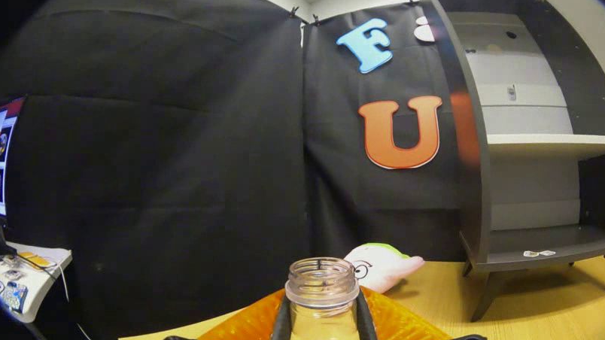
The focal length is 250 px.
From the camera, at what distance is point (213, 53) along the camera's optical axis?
75.4 centimetres

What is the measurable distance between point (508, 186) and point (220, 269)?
0.88 m

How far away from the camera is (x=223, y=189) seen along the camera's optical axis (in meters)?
0.76

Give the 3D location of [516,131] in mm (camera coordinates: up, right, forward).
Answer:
(126, 528, 420)

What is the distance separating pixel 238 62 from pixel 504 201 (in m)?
0.99

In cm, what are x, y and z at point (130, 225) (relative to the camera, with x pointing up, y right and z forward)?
(-17.3, -52.6, 57.4)

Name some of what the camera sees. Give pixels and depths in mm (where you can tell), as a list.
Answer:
- grey cabinet [548, 253]
- pink plush toy [378, 265]: 416 mm
- cluttered side table [21, 266]

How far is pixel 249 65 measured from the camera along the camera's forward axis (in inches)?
33.45

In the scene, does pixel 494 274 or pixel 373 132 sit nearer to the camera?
pixel 494 274

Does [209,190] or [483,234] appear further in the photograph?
[209,190]

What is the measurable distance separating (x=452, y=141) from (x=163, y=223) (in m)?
0.96

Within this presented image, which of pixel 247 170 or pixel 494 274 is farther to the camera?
pixel 247 170

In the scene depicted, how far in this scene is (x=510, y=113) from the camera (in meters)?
0.43

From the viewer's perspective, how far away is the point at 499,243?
30.4cm

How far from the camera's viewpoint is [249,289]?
74.0cm

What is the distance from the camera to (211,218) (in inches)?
28.43

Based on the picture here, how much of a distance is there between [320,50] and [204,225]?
3.261 feet

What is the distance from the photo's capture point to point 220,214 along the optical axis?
73.9 cm
